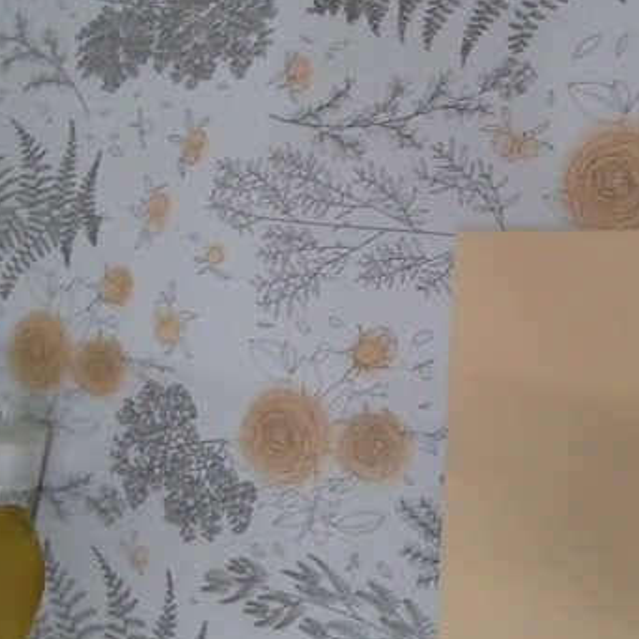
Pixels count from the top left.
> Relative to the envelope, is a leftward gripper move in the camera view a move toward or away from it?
Away from
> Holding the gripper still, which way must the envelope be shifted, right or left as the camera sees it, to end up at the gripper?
Left
